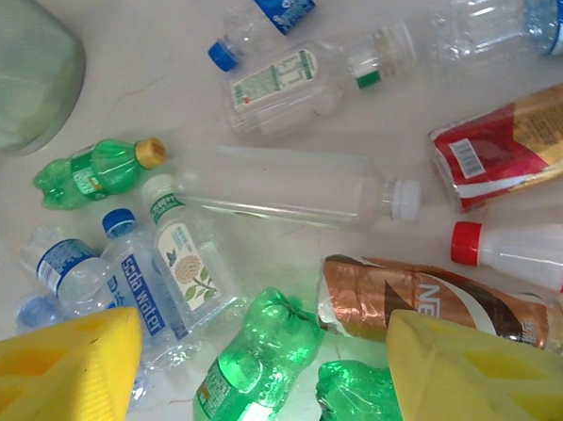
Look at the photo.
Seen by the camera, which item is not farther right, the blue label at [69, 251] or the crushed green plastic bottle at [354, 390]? the blue label
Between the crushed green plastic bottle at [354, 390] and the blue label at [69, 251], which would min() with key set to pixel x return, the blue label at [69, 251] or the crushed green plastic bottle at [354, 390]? the blue label
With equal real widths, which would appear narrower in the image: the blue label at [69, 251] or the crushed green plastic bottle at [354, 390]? the blue label
